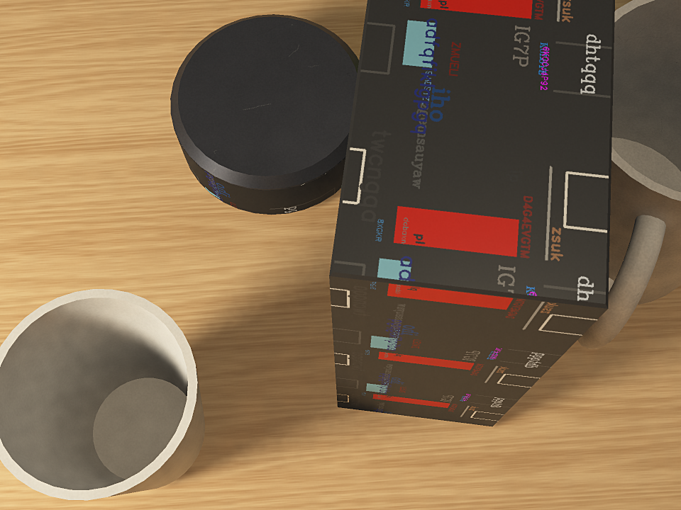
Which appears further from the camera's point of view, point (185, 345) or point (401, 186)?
point (185, 345)

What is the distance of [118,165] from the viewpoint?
1.299ft

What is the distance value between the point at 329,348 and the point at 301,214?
0.204ft

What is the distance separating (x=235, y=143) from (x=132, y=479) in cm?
14.9

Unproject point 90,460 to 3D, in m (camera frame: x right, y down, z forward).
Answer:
(-0.096, 0.079, 0.335)

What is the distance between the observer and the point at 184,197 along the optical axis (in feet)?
1.28

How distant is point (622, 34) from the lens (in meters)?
0.31

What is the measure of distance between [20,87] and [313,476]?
0.744 ft

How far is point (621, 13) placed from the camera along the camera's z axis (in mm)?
296

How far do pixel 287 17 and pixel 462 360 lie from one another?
193 millimetres

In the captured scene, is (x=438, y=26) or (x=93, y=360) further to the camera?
(x=93, y=360)

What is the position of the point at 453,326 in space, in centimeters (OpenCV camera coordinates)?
(2.9, 1.9, 22.5)

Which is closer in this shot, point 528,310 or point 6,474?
point 528,310

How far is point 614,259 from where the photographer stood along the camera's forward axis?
32.7 cm

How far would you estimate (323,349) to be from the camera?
1.200ft

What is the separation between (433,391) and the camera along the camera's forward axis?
0.995ft

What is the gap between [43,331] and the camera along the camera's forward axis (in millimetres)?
293
